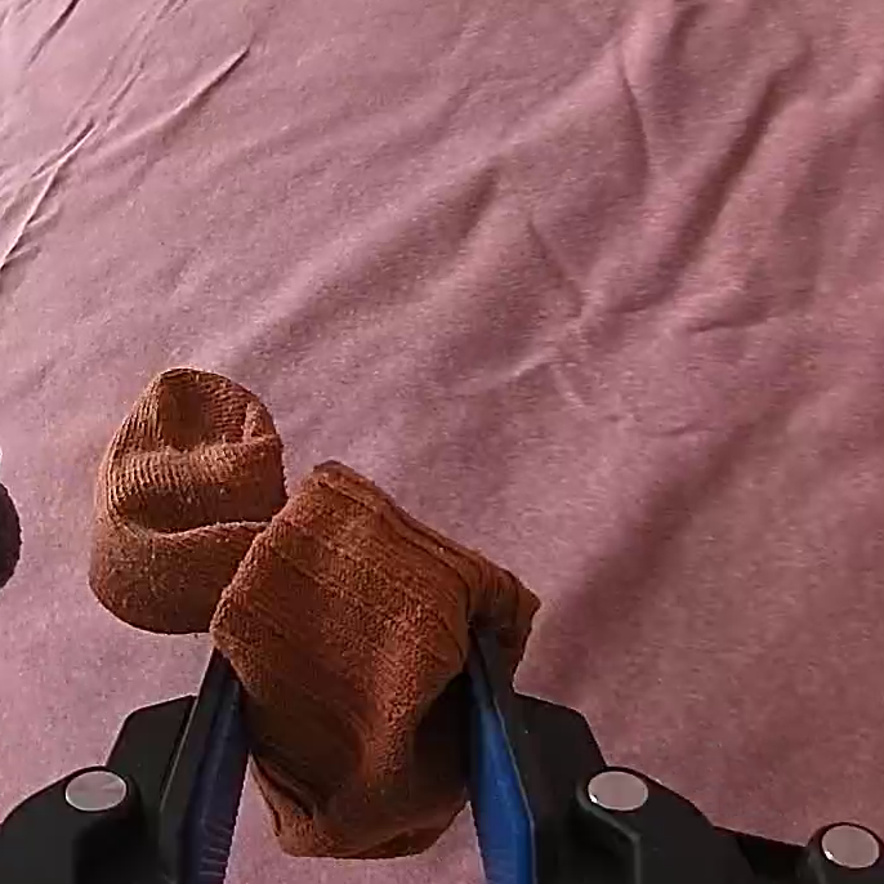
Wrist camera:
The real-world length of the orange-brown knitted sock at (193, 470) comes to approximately 43 millimeters.
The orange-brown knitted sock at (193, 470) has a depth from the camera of 123 millimeters.
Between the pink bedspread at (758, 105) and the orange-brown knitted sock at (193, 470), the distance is 250 millimeters.
